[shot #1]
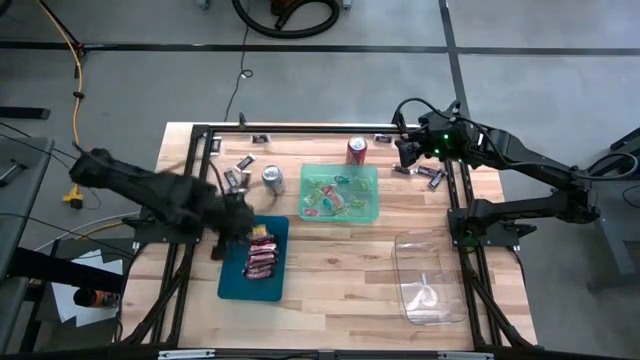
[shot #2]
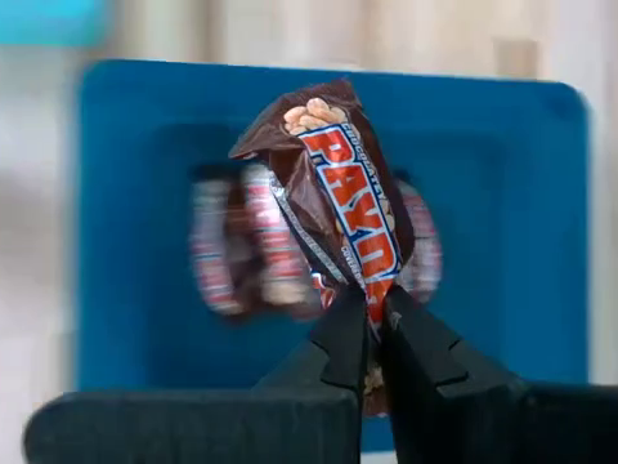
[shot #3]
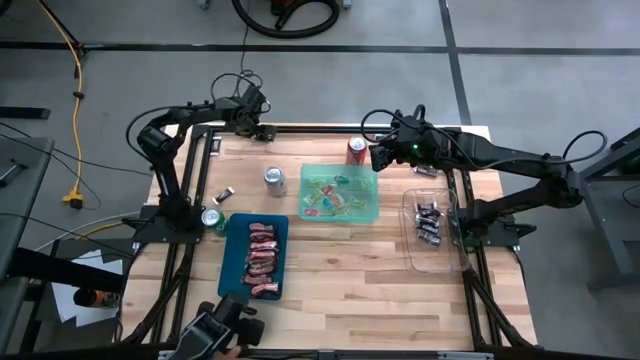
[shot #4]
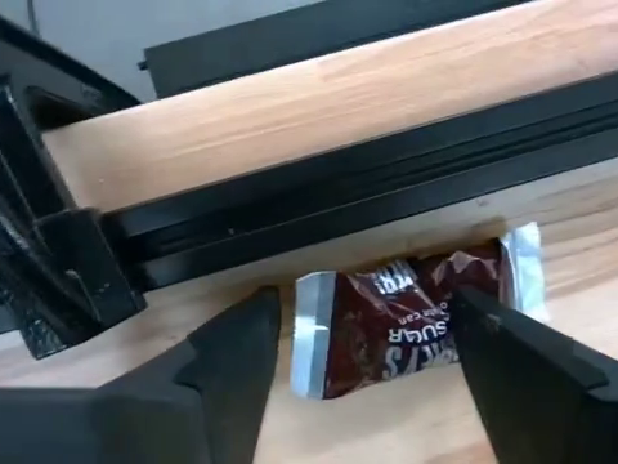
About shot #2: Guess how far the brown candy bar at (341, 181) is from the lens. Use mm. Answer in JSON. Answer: {"answer_mm": 98}
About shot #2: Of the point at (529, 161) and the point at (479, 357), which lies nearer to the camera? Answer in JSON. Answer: {"answer": "point at (479, 357)"}
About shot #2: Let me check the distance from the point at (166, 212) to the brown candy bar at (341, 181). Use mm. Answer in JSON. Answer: {"answer_mm": 186}
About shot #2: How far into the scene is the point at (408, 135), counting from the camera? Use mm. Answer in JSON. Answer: {"answer_mm": 270}
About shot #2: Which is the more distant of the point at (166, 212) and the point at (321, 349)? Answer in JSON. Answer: {"answer": "point at (166, 212)"}
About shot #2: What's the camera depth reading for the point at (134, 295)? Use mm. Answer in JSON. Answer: {"answer_mm": 247}
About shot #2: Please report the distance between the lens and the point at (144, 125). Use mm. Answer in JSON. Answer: {"answer_mm": 257}
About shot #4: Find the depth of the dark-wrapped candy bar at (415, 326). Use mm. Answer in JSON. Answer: {"answer_mm": 103}
